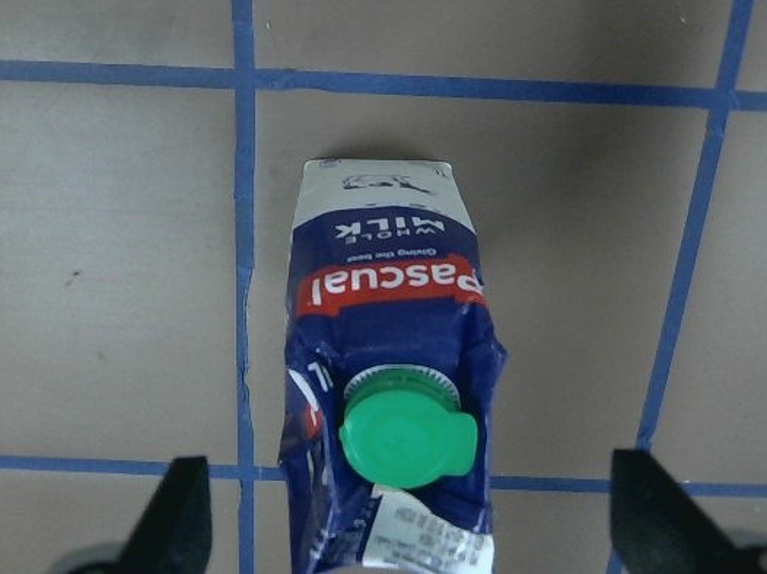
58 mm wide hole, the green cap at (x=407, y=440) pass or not yes
